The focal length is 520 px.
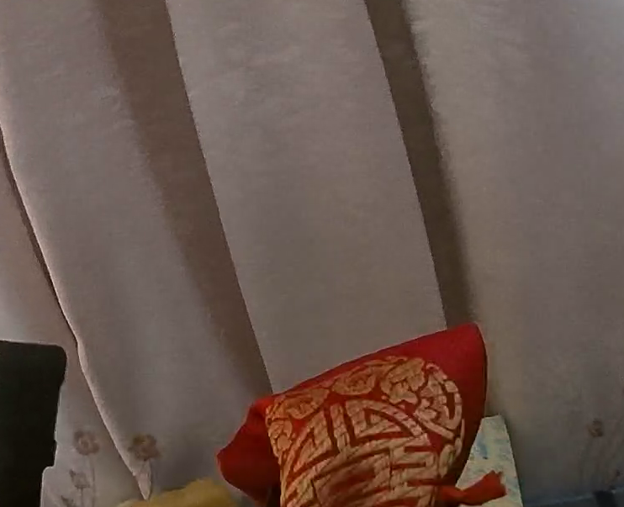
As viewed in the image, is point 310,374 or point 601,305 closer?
point 601,305

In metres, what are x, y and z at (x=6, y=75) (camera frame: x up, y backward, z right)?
(0.092, -0.206, -0.144)

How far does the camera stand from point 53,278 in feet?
0.754

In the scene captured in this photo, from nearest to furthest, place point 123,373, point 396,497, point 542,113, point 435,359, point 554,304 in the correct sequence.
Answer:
1. point 396,497
2. point 435,359
3. point 542,113
4. point 554,304
5. point 123,373

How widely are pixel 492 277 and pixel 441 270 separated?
24 millimetres

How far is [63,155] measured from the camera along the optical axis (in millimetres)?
220

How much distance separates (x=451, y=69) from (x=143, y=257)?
0.162 meters

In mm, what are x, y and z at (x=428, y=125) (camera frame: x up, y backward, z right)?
(58, -221, 50)

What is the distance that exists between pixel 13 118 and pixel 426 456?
0.746ft

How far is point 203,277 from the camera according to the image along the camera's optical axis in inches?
9.97

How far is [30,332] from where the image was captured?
10.76 inches

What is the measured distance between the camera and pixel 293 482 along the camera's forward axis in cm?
9.4

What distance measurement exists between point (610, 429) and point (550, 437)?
35 mm

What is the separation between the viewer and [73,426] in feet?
0.949

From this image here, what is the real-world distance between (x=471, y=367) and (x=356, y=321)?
0.124 m

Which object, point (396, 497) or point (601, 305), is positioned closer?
point (396, 497)

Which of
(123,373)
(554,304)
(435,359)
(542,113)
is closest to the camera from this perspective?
(435,359)

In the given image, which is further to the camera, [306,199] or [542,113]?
[306,199]

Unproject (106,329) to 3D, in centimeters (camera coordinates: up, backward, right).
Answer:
(-3.4, -24.0, -10.2)

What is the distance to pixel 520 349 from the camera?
23.1 cm

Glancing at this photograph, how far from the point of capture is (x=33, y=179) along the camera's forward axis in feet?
0.711

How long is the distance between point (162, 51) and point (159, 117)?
32 millimetres

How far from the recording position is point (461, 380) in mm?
114
